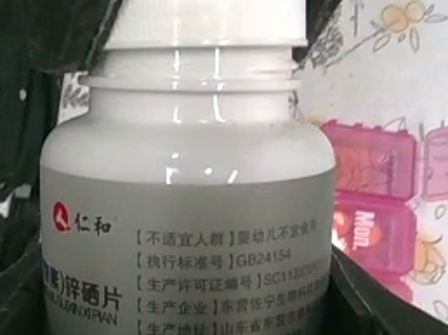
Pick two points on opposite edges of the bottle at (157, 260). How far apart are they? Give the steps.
Physical span ≈ 4.6 cm
Edge pixels: (44, 260), (329, 260)
Span in the image = 329 - 44 = 285 px
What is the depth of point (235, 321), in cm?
10.0
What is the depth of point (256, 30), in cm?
10.0
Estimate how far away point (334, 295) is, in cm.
11.7
